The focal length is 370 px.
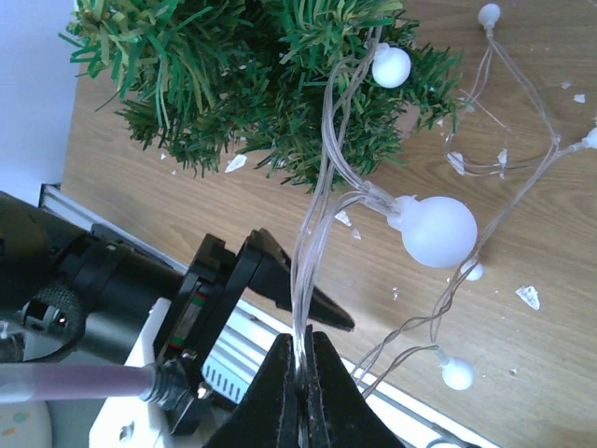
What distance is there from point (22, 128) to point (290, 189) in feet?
1.922

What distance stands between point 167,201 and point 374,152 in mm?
411

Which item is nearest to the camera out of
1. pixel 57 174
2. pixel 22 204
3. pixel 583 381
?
pixel 22 204

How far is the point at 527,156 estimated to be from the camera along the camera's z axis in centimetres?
27.9

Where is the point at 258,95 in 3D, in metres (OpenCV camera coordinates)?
(-0.020, -0.062, 0.173)

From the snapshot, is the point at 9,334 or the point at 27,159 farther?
the point at 9,334

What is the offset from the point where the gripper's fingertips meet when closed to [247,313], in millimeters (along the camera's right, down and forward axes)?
(-63, 72, 341)

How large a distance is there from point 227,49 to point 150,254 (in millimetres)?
452

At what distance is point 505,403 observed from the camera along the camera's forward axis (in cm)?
28.7

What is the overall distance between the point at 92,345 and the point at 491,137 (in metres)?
0.310

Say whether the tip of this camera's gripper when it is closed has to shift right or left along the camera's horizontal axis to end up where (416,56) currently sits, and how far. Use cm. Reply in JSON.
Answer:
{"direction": "right", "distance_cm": 5.1}

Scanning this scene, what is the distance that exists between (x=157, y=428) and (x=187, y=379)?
0.79 inches

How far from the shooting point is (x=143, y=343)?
148 mm

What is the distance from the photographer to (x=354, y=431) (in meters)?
0.051

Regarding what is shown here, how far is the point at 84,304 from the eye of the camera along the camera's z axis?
17.0 centimetres

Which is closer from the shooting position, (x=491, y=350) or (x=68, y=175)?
(x=491, y=350)

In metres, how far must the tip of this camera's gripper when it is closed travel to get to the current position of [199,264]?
0.092

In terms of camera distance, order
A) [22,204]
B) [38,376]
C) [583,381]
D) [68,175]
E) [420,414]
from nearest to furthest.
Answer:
1. [38,376]
2. [22,204]
3. [583,381]
4. [420,414]
5. [68,175]

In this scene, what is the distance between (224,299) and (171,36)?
0.112m

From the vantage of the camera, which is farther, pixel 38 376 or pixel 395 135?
pixel 395 135

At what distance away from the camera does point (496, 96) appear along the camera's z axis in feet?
0.953

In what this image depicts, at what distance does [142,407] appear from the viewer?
12.3 cm

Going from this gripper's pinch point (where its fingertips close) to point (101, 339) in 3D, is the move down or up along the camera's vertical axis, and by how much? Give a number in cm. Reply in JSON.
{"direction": "down", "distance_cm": 2.3}

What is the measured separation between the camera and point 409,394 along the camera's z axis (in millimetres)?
329

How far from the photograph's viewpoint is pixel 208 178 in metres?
0.472

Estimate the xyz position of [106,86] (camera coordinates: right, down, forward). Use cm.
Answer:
(-32.6, -23.5, 61.0)

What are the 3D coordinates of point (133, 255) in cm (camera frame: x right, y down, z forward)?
(-8.9, 1.6, 19.5)
